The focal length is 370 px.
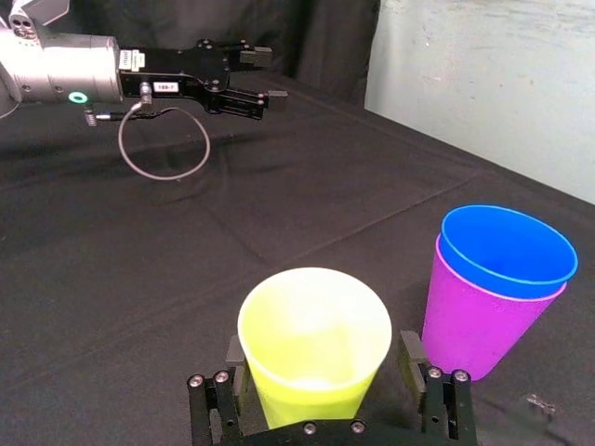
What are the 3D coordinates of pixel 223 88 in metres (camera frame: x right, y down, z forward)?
(-0.070, -0.126, 0.329)

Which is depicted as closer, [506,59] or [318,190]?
[318,190]

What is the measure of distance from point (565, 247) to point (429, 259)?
0.136m

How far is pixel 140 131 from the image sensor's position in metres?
0.524

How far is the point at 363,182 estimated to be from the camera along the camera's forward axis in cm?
42.2

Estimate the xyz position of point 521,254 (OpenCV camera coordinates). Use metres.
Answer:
(0.128, 0.015, 0.211)

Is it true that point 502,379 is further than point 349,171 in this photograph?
No

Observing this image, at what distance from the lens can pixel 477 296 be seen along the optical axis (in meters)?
0.174

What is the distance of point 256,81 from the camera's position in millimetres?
753

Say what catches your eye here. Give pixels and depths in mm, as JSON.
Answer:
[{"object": "yellow-green cup", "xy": [314, 339], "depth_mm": 193}, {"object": "purple cup", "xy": [474, 325], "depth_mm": 186}, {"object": "blue cup", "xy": [507, 243], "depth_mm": 216}]

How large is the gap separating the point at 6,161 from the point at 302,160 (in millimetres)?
362

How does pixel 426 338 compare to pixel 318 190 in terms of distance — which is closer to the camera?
pixel 426 338

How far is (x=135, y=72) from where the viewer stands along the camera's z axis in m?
0.318

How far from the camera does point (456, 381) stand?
0.483 feet

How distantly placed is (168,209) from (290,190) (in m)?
0.128

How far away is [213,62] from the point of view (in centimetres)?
34.5

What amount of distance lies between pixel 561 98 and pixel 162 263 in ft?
2.214

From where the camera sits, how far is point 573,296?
0.925 feet
